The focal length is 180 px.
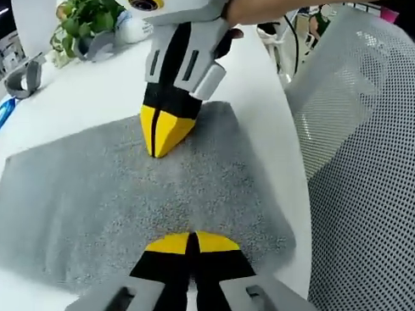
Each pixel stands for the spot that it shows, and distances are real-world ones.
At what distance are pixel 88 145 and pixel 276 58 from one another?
1.033m

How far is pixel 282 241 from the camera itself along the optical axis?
0.121 metres

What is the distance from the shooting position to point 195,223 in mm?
127

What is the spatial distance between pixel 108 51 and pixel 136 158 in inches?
18.42

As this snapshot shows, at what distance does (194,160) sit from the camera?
16.2 centimetres

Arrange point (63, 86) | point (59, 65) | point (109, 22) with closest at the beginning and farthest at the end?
point (63, 86), point (109, 22), point (59, 65)

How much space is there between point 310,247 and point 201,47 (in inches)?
7.13

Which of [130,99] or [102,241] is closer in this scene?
[102,241]

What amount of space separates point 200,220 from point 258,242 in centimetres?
4.7

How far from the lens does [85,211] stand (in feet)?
0.417

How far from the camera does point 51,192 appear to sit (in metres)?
0.137

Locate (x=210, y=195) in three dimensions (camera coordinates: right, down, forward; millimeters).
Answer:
(2, 32, 142)

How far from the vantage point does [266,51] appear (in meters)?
0.403

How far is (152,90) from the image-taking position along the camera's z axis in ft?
0.492

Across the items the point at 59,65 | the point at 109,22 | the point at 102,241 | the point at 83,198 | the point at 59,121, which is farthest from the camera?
the point at 59,65

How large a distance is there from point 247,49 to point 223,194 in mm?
417

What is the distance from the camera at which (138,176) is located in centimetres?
15.2

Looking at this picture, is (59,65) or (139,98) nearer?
(139,98)

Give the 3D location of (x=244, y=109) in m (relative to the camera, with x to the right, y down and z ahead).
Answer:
(0.048, -0.061, 0.228)

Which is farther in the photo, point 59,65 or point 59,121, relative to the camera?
point 59,65

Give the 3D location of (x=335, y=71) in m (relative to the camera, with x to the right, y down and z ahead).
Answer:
(0.172, -0.109, 0.174)

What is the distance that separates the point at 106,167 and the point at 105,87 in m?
0.208

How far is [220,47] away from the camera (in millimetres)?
120
